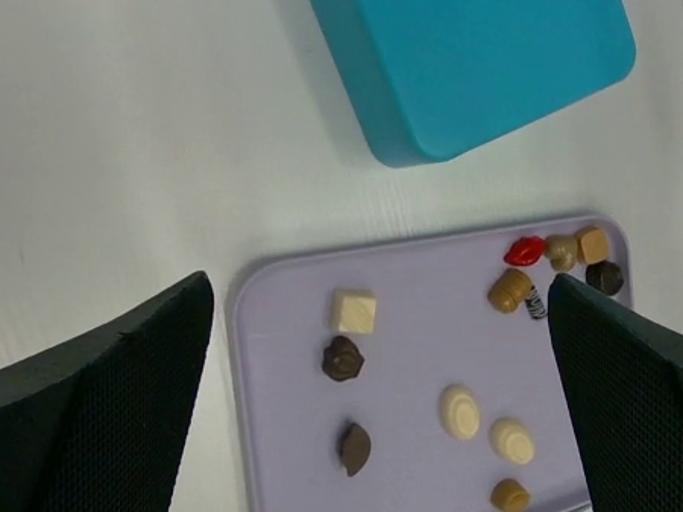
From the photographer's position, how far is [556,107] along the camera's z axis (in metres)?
0.360

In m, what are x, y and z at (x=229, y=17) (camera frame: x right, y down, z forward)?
(-0.068, -0.145, 0.360)

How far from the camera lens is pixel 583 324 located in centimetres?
12.1

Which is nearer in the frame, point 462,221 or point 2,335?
point 2,335

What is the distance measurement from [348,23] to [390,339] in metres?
0.203

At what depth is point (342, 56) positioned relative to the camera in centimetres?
36.4

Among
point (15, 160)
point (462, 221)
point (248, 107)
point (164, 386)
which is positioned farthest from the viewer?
point (462, 221)

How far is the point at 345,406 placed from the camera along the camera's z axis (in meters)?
0.397

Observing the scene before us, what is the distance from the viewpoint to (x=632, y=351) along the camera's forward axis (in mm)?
97

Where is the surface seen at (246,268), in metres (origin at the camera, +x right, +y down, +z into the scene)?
(-0.057, 0.007, 0.372)

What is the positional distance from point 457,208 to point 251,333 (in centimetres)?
16.3

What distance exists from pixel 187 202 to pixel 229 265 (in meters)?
0.045

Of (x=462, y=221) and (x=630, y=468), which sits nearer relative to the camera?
(x=630, y=468)

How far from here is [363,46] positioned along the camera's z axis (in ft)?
1.083

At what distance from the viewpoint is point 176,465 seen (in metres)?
0.131

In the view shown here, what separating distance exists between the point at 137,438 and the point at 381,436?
317 millimetres

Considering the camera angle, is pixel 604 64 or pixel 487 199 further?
pixel 487 199

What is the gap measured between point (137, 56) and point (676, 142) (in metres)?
0.421

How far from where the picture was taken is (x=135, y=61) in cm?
34.6

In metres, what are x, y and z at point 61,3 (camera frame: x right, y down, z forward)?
(-0.155, -0.139, 0.333)

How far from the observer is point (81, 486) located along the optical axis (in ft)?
0.297

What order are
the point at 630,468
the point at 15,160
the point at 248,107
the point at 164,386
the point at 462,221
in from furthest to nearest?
the point at 462,221
the point at 248,107
the point at 15,160
the point at 164,386
the point at 630,468

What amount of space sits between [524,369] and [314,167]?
0.215 meters
